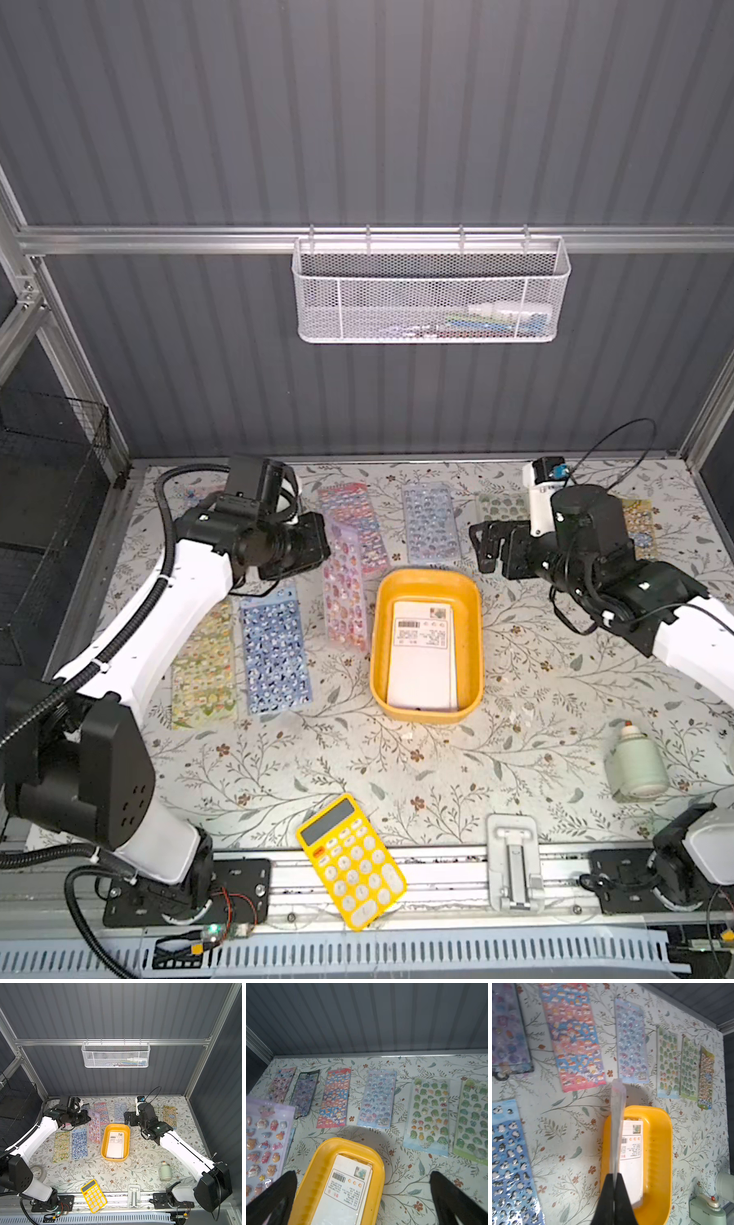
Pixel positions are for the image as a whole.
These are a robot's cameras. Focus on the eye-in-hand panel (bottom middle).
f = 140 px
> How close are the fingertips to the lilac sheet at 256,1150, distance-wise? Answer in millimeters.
230
